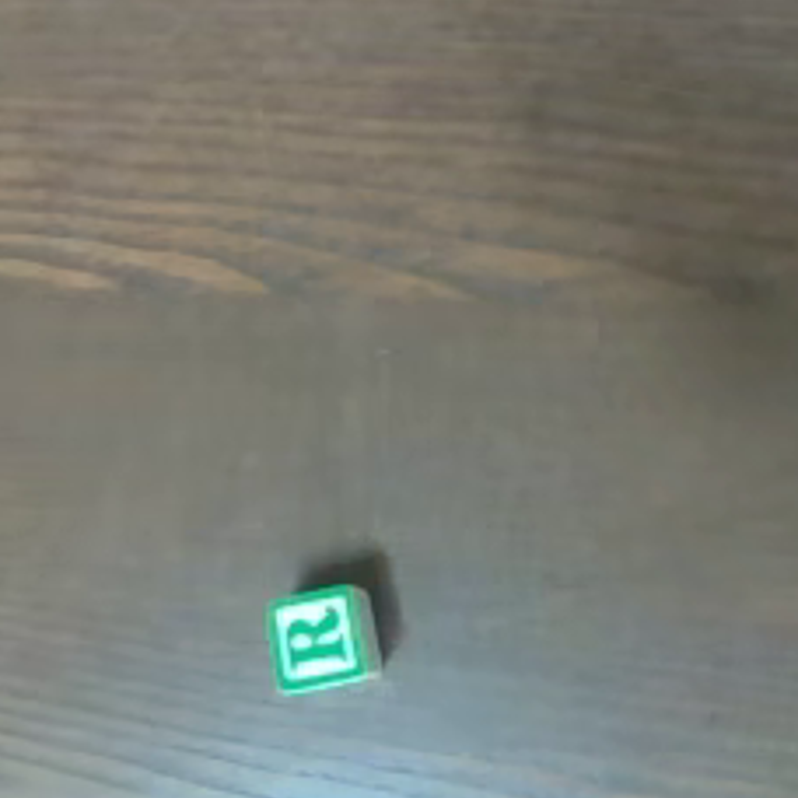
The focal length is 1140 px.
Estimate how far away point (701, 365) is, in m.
0.393
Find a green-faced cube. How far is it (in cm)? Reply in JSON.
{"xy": [323, 642], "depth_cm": 36.3}
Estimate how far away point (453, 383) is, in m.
0.406
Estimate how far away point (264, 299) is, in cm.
42.6
